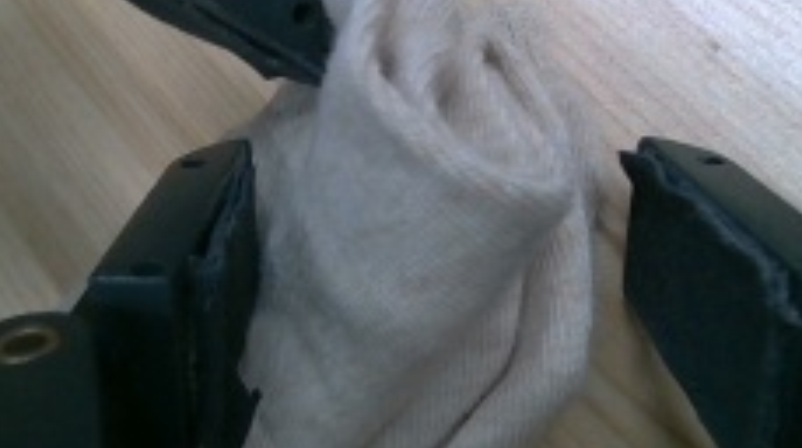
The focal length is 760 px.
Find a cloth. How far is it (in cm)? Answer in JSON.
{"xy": [418, 351], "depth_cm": 7.6}
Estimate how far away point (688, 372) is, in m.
0.077
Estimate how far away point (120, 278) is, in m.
0.061
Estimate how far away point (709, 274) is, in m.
0.073
